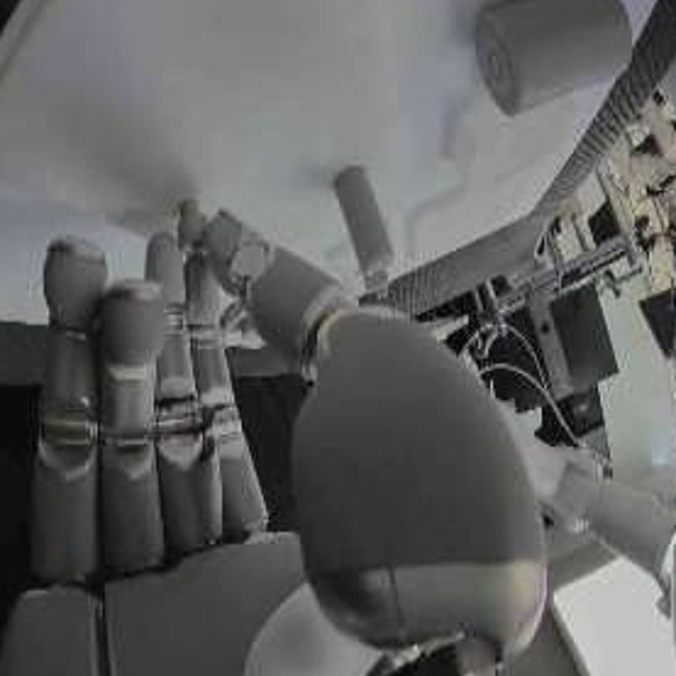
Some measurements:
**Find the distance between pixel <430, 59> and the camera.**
11 cm

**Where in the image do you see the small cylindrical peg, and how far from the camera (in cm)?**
<359, 218>, 13 cm

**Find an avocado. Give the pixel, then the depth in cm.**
No avocado visible

